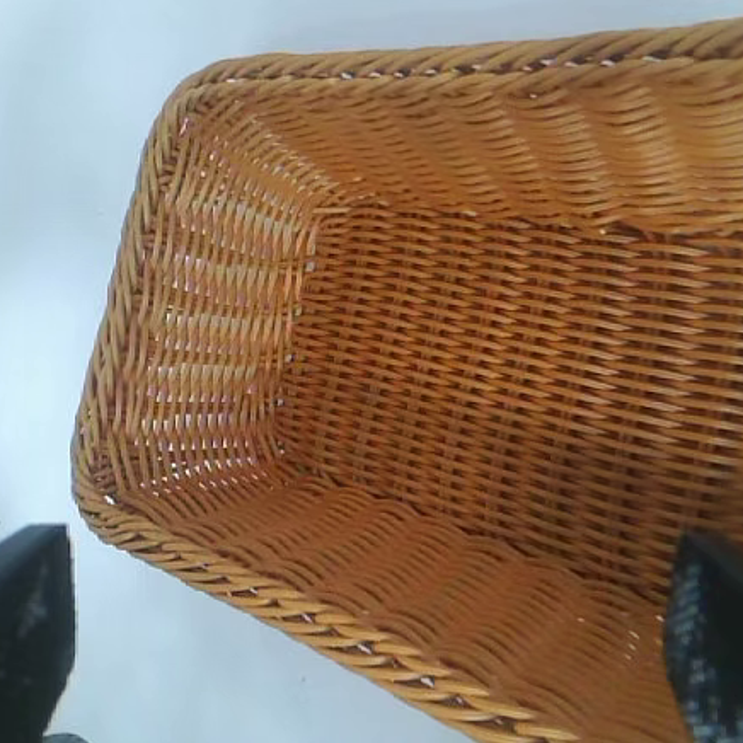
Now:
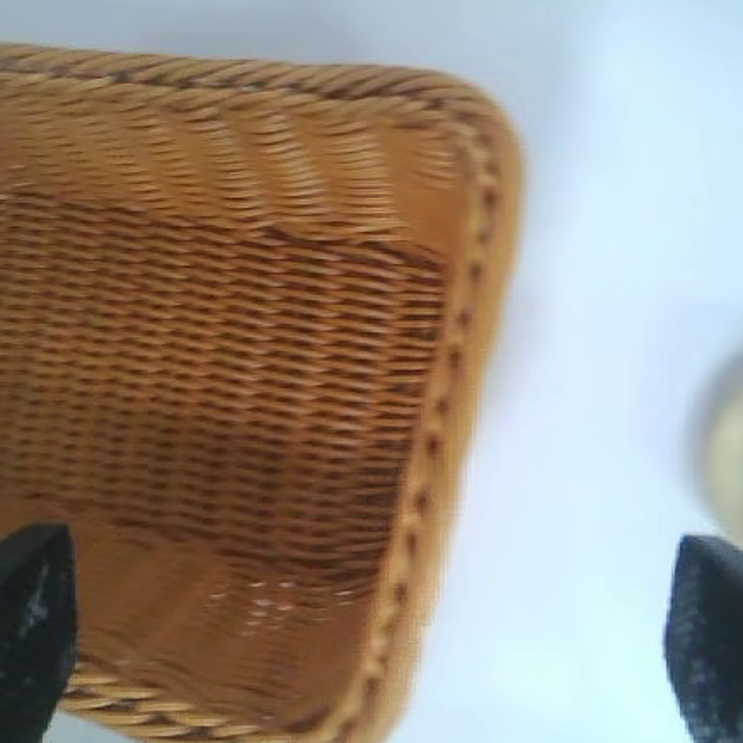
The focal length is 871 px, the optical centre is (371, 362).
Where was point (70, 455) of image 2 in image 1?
[414, 460]
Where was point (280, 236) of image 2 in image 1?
[630, 231]
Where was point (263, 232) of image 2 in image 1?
[610, 228]
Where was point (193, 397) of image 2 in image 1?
[539, 405]
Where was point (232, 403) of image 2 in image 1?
[583, 412]
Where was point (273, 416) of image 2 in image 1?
[632, 428]
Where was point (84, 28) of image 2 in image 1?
[418, 34]
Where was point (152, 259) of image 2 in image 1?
[490, 264]
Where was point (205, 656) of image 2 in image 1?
[579, 685]
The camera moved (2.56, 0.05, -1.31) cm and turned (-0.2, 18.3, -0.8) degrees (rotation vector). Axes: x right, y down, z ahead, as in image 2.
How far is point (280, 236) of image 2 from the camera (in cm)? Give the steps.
In image 1: (630, 231)
Lens distortion: small
Without the rotation = (630, 231) rotated by (0.2, -18.3, 0.8) degrees = (346, 235)
Shift in x = 346 − 280 = 66 px
Pixels from centre = 346 − 371 = -25 px
Depth = (focal length × move right − pixels from centre × move ahead) ÷ shift = (871 × 2.56 − (-25) × (-1.31)) ÷ 66 = (2229.76 − 32.75) ÷ 66 = 2197.01 ÷ 66 = 33.3 cm
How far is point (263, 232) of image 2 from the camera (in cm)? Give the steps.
In image 1: (610, 228)
Lens distortion: small
Without the rotation = (610, 228) rotated by (0.2, -18.3, 0.8) degrees = (328, 231)
Shift in x = 328 − 263 = 65 px
Pixels from centre = 328 − 371 = -43 px
Depth = (focal length × move right − pixels from centre × move ahead) ÷ shift = (871 × 2.56 − (-43) × (-1.31)) ÷ 65 = (2229.76 − 56.33) ÷ 65 = 2173.43 ÷ 65 = 33.4 cm
